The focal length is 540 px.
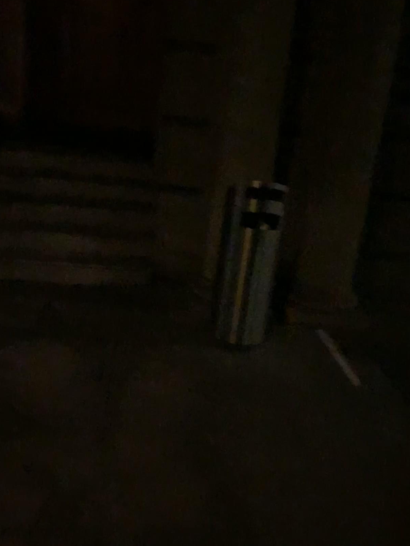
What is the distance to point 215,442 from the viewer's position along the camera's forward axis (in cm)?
243

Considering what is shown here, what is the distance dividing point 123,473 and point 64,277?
2.15 m

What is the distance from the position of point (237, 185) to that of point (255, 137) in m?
0.35

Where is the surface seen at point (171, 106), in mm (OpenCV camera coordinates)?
(-244, -1218, 3933)

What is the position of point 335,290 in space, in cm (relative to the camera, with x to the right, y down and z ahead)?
(91, 12, 378)

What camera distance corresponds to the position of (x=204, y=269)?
158 inches

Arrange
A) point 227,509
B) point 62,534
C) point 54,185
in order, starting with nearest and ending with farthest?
point 62,534, point 227,509, point 54,185

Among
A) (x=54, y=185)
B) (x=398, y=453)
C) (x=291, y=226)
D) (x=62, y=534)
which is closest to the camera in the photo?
(x=398, y=453)

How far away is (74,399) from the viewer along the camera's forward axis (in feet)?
8.65

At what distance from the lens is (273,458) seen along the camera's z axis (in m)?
2.38

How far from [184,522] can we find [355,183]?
244 cm

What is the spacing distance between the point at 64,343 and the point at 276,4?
237 cm

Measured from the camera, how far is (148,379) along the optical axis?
2900 mm

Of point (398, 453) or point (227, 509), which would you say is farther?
point (227, 509)

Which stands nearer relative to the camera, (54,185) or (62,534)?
(62,534)

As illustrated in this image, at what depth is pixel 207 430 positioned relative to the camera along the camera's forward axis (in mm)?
2517

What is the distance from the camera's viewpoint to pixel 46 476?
2.12 metres

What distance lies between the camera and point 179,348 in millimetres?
3269

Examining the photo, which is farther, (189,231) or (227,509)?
(189,231)

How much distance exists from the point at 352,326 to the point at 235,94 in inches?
70.7

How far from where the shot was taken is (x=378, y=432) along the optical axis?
2.67 m

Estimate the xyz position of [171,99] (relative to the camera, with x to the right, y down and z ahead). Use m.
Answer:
(-0.24, -1.27, 3.91)

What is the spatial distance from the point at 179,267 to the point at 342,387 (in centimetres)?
175
